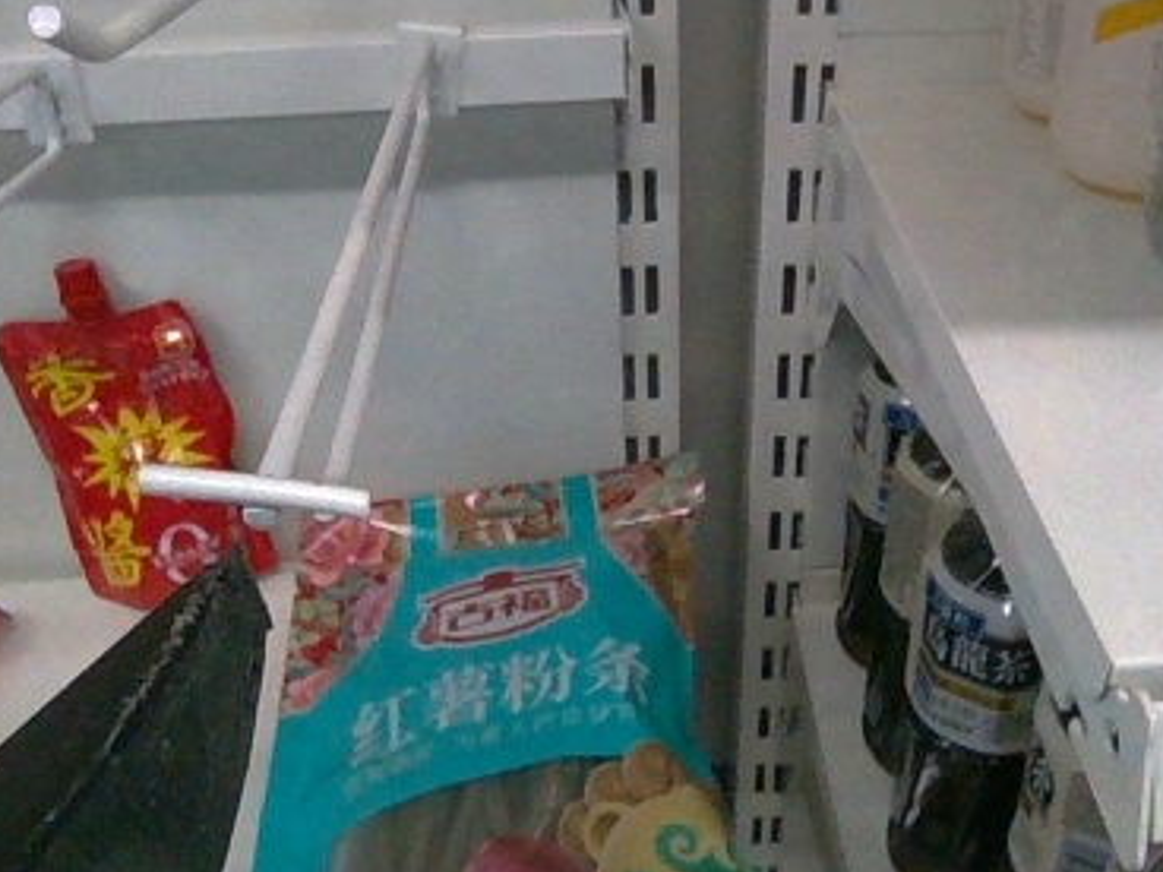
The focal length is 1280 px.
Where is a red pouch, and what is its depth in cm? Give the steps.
Pixel: (118, 390)
Opposite edges: (47, 464), (226, 391)
Apparent size = √((226 − 47)² + (464 − 391)²) = 193 px
True size ≈ 8.8 cm
Distance from the camera = focal length × true size ÷ apparent size = 1280 × 8.8 ÷ 193 = 58.4 cm
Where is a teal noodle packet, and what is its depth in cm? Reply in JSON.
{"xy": [497, 867], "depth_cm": 43.4}
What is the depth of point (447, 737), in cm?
49.4
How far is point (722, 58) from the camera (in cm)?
56.7
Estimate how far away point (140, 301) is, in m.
0.566
